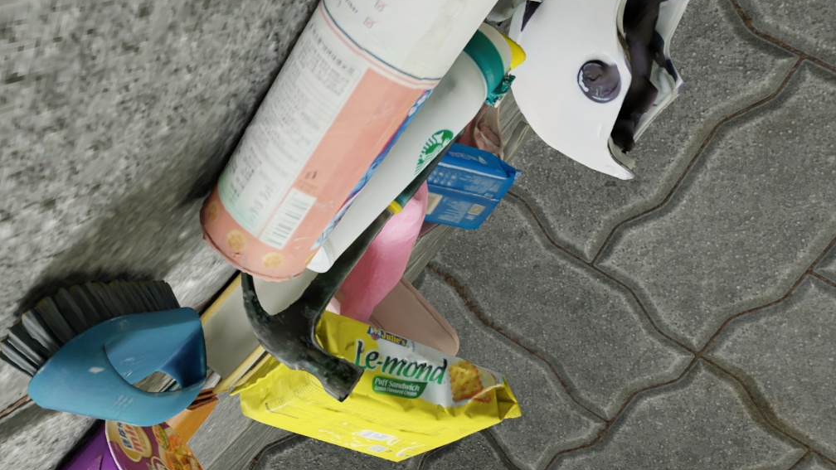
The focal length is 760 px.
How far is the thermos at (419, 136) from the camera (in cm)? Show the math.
Edge pixels: (501, 32), (323, 272)
True size parallel to the image plane ~ 21.4 cm
Size in pixels = sqrt((501 - 323)**2 + (272 - 32)**2) = 299 px
Depth = focal length * true size / size in pixels = 760 * 21.4 / 299 = 54.4 cm
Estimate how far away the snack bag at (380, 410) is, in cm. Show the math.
Edge pixels: (234, 391), (519, 415)
True size parallel to the image plane ~ 27.1 cm
Size in pixels = sqrt((519 - 234)**2 + (415 - 391)**2) = 286 px
Depth = focal length * true size / size in pixels = 760 * 27.1 / 286 = 72.0 cm
